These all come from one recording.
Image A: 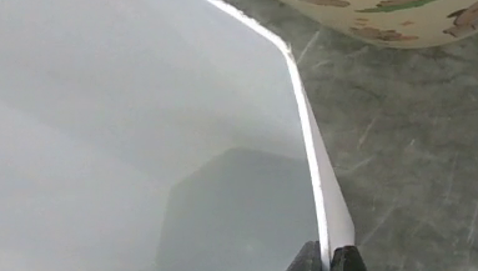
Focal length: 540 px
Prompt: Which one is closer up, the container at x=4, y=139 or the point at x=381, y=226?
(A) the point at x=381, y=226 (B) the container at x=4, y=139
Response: B

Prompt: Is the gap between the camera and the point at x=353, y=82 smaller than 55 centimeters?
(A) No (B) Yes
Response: B

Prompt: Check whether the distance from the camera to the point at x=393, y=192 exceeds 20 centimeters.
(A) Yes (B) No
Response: A

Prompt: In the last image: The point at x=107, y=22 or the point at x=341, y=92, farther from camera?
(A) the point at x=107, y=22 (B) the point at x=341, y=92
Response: B

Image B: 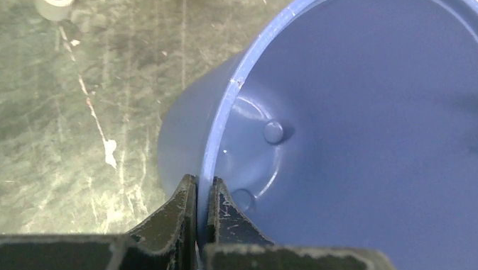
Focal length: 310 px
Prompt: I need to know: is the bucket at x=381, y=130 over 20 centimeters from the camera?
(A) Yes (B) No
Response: A

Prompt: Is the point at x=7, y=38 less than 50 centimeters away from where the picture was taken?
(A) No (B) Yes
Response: B

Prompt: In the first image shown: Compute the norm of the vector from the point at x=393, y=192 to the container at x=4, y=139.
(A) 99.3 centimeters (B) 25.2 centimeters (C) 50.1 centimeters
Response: B

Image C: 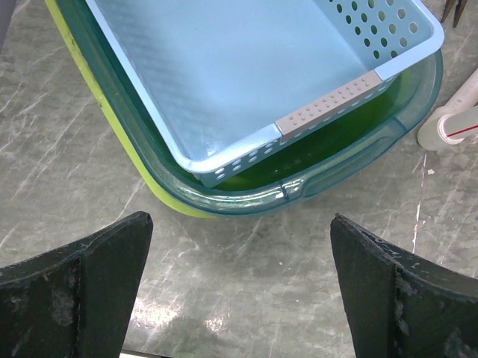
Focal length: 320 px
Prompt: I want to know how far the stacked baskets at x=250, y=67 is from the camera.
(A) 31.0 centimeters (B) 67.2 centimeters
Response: A

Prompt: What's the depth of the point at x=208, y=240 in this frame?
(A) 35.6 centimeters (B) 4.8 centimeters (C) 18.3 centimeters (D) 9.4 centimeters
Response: A

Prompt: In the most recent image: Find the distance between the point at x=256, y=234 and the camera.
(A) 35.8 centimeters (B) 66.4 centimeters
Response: A

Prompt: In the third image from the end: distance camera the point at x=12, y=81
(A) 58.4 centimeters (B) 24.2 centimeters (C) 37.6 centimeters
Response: B

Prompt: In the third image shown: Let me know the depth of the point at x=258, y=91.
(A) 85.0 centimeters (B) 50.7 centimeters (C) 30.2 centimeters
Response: C

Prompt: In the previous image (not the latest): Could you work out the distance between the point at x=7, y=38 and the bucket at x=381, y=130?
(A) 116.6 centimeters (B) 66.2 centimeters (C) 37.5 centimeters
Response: C

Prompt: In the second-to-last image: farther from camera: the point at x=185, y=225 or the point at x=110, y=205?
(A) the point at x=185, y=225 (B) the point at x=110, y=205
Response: B

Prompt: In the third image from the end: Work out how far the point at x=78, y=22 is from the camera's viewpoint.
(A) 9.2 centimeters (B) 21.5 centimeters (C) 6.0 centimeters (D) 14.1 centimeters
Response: B

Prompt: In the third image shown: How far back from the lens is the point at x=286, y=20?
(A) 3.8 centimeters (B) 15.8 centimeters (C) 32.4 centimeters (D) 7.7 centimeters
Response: C

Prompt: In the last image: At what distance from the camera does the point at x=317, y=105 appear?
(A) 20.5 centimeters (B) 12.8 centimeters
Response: A

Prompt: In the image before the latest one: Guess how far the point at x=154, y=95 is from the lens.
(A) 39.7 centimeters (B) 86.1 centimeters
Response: A

